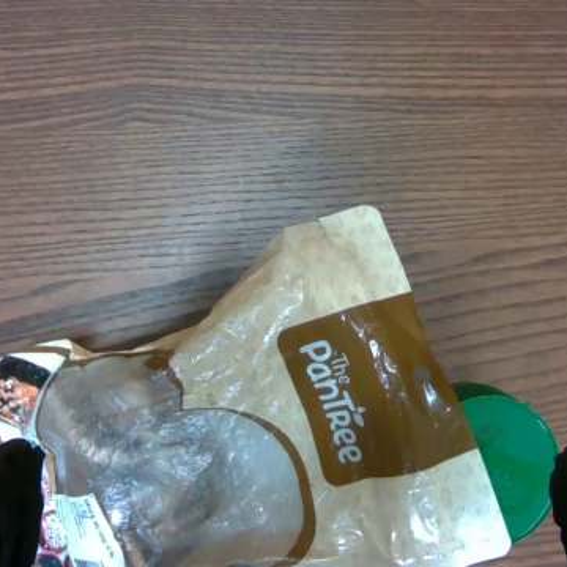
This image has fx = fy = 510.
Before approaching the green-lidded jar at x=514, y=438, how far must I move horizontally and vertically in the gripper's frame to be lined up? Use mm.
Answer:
right: 84 millimetres, down: 75 millimetres
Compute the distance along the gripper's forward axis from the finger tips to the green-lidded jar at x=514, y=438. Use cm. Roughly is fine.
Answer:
9 centimetres
